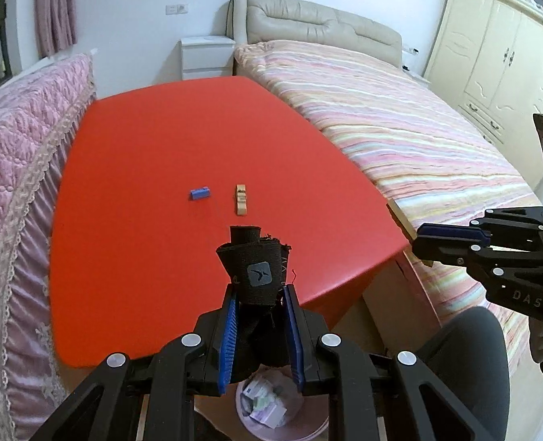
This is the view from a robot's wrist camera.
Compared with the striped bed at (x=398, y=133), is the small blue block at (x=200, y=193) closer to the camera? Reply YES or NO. YES.
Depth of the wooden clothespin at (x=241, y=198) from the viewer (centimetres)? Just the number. 34.0
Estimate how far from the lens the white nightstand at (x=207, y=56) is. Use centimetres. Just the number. 133.6
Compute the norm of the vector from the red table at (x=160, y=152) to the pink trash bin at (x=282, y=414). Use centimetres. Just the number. 65.7
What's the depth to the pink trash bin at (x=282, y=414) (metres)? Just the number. 0.485
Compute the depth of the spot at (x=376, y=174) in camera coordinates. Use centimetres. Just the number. 56.5
